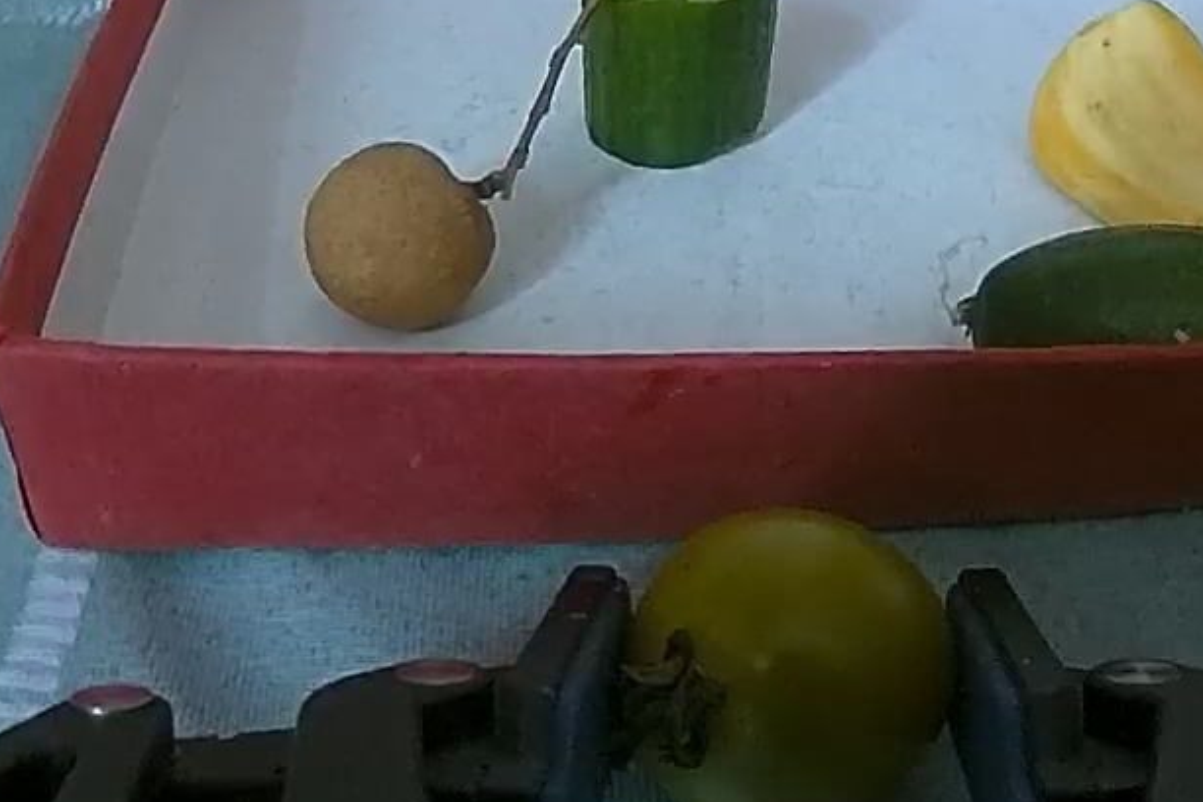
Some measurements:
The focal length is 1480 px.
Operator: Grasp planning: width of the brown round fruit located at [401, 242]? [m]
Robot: 0.027m
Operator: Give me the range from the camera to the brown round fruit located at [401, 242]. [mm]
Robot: 204mm
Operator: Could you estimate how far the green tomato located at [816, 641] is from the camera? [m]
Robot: 0.131m
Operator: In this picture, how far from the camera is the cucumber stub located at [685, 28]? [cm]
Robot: 24.2cm
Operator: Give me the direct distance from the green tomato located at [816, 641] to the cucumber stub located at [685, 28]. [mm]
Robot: 134mm
